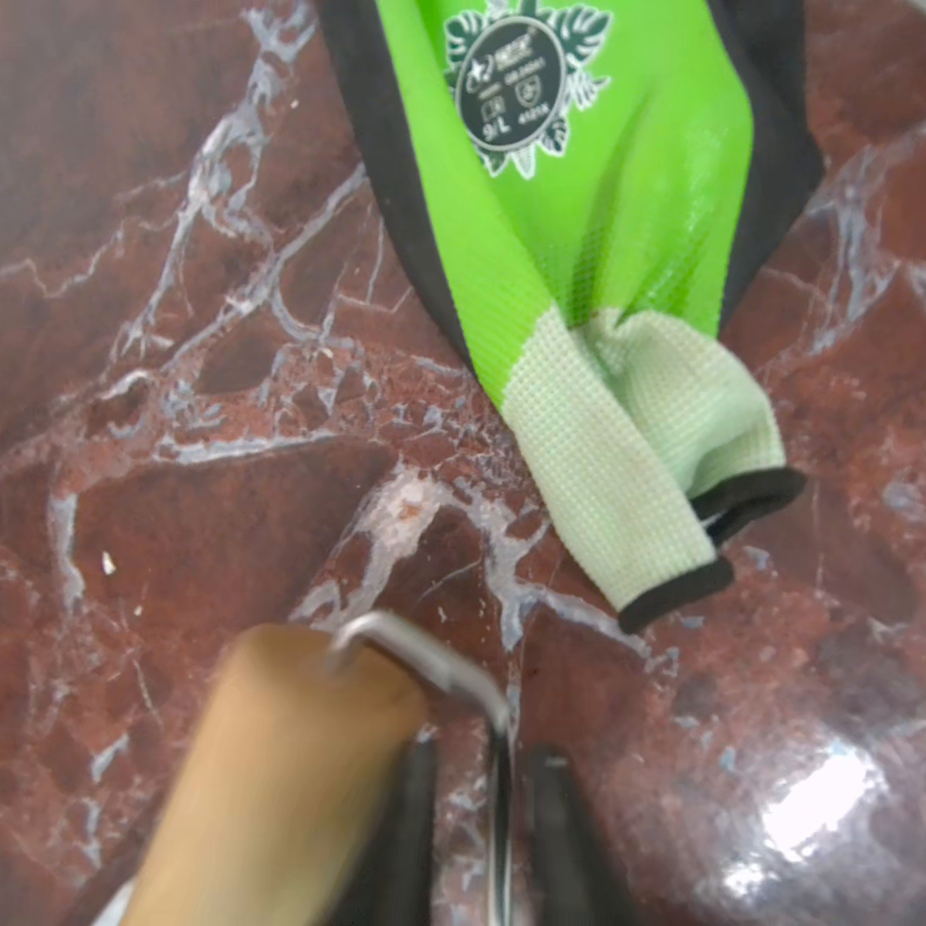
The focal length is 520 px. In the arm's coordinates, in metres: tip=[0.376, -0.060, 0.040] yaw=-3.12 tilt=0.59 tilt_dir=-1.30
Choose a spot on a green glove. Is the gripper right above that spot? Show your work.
Green glove: at (598, 239)
Spot straight below the gripper: (504, 705)
Error right in the image ≈ 0.024 m
Error up in the image ≈ 0.102 m
Image right, in the arm's axes = (cos(yaw), sin(yaw)) = (cos(-3.12), sin(-3.12)) = (-1.000, -0.022)
Image up, in the arm's axes = (-sin(yaw), cos(yaw)) = (0.022, -1.000)
Move = error right * image right + error up * image up = 0.024 * (-1.000, -0.022) + 0.102 * (0.022, -1.000) = (-0.022, -0.103) m
New position = tip + move = (0.376, -0.060) + (-0.022, -0.103) = (0.354, -0.163) m
Distance to move = sqrt((-0.022)^2 + (-0.103)^2) = 0.105 m
Lined up (within 0.02 m)? 0.105 >= 0.02, so no
